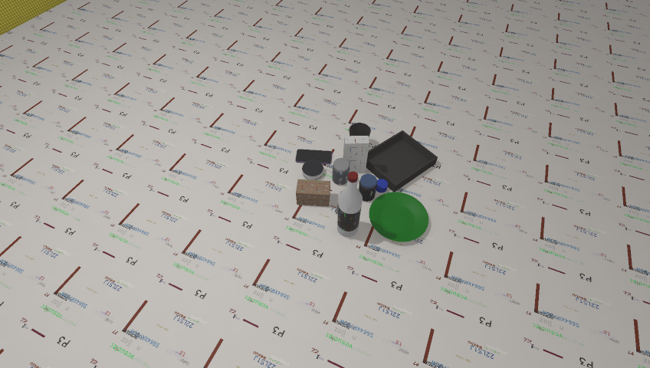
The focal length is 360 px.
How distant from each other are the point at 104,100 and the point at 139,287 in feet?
3.448

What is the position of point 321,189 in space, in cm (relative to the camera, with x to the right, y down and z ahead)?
(-1.3, 2.1, 130.4)

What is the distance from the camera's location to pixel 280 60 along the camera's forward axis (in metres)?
1.944

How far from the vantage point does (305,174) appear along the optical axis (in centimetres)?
141.1

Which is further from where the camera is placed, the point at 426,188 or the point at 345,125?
the point at 345,125

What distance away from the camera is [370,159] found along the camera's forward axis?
1.498 metres

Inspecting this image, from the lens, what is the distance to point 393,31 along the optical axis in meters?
2.137

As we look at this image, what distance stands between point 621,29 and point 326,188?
2.196 m

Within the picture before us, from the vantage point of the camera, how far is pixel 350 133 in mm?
1447

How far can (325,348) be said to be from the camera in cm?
104.3

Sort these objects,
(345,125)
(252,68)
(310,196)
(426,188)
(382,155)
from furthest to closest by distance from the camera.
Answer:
(252,68), (345,125), (382,155), (426,188), (310,196)

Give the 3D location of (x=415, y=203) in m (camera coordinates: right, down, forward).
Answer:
(0.341, 0.073, 1.341)

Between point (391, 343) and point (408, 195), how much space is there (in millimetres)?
539

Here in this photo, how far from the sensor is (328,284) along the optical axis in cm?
116.2

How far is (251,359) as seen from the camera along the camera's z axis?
1.023 m

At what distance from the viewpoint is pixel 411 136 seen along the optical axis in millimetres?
1524

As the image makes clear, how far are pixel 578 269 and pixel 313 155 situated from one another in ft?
3.395

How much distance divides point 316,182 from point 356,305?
459 mm

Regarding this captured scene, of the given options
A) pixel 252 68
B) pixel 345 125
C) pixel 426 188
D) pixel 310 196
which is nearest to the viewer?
pixel 310 196

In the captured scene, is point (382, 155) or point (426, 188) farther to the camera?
point (382, 155)

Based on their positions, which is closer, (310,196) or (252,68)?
(310,196)

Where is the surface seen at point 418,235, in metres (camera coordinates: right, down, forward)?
(0.329, 0.181, 1.251)

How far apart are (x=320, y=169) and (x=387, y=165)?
0.284m
